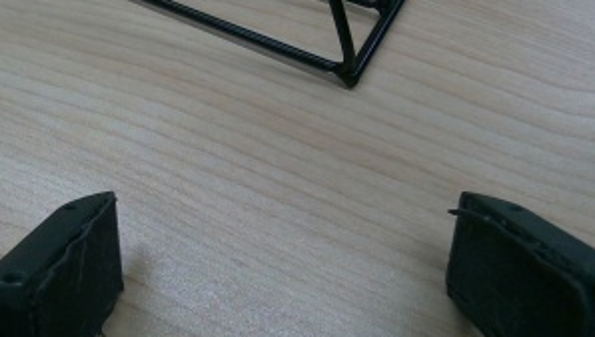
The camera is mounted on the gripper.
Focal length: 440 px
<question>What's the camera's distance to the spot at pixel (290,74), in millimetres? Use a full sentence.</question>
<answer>The z-distance from the camera to the spot at pixel (290,74) is 136mm.</answer>
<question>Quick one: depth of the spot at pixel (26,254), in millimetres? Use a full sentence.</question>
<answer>Seen from the camera, the spot at pixel (26,254) lies at a depth of 60mm.</answer>
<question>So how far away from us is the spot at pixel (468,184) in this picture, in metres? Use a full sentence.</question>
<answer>From the viewpoint of this photo, the spot at pixel (468,184) is 0.121m away.</answer>
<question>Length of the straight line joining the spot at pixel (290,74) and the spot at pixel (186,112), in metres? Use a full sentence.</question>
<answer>In the real scene, the spot at pixel (290,74) and the spot at pixel (186,112) are separated by 0.034m, point to point.</answer>
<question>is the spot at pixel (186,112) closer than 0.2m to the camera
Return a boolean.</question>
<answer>True</answer>
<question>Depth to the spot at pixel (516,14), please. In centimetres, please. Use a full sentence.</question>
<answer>From where the picture was taken, the spot at pixel (516,14) is about 15.8cm away.</answer>
